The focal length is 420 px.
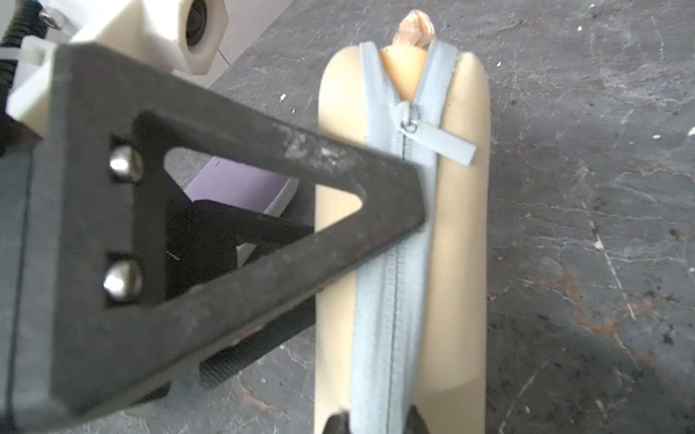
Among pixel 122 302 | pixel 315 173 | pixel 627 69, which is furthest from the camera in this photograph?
pixel 627 69

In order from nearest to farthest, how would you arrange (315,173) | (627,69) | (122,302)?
(122,302) < (315,173) < (627,69)

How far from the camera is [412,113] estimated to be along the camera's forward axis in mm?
105

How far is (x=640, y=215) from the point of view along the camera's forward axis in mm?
189

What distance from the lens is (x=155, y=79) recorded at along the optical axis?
8.5 cm

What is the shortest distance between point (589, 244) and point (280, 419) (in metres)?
0.175

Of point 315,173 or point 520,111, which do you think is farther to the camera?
point 520,111

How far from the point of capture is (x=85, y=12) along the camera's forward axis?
0.142 meters

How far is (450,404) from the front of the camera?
0.317ft

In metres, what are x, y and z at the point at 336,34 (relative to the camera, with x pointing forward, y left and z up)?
(0.440, 0.010, 0.182)

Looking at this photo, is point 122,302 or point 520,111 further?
point 520,111

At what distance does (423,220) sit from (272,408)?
0.560 ft

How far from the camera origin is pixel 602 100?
0.234 m

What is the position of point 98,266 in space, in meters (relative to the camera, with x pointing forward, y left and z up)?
(0.072, 0.040, -0.007)

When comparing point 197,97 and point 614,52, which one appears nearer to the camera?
point 197,97

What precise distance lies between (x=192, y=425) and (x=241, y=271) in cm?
20.0

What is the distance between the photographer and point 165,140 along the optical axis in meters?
0.093

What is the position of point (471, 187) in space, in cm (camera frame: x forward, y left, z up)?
(10.6, -3.2, 0.7)

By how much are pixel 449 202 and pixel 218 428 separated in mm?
198

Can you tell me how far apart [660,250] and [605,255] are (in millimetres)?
22

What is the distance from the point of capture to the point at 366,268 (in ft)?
0.319

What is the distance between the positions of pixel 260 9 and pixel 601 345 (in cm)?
60.3

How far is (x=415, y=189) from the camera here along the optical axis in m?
0.099
